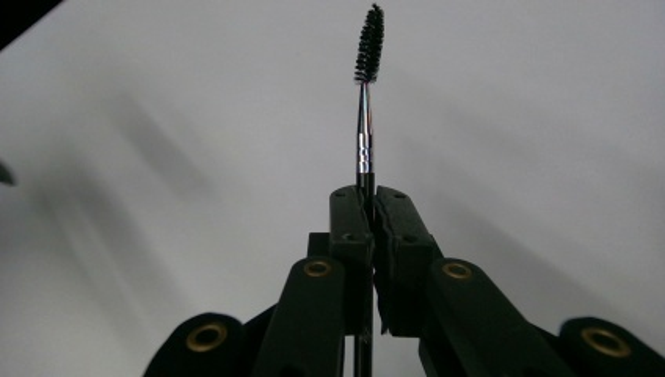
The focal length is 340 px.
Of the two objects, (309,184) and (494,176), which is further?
(309,184)

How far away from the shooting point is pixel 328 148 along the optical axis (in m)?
0.205

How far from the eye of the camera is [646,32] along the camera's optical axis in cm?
17.9

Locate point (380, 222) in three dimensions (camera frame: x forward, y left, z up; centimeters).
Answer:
(9.0, -1.3, -0.9)

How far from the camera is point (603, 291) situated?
0.141 metres

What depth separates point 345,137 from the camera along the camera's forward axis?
0.205m

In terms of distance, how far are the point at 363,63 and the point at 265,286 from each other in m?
0.127

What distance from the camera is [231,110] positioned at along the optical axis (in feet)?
0.787

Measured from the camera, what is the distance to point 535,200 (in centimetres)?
16.2

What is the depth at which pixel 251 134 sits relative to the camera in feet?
0.744

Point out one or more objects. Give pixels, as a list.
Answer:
- thin spoolie brush (366, 95)

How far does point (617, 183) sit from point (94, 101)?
14.44 inches

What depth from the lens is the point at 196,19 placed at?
0.961ft

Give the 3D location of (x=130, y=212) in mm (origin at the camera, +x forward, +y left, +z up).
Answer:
(230, 136, -17)

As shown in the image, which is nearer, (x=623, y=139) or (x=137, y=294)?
(x=623, y=139)

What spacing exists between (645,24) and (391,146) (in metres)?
0.148

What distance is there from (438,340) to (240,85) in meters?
0.227

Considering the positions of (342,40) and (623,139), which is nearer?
(623,139)
